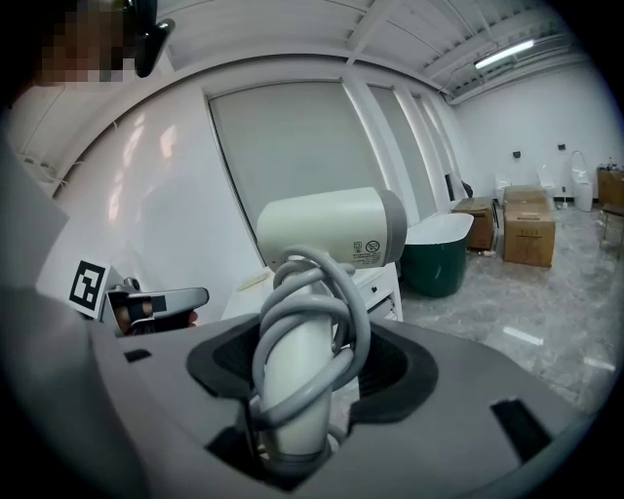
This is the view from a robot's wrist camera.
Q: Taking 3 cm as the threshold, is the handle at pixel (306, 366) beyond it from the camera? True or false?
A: true
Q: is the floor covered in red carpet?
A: no, it's shiny grey
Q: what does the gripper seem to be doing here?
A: holding or picking up a hair dryer
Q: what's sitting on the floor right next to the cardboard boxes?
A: a dark green tub with a white inside is next to the boxes.
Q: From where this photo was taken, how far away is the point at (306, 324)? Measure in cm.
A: 8.4
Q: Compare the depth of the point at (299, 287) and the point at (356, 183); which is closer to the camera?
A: point at (299, 287)
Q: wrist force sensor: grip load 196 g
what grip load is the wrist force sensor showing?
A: the wrist force sensor shows a grip load of 196 g.
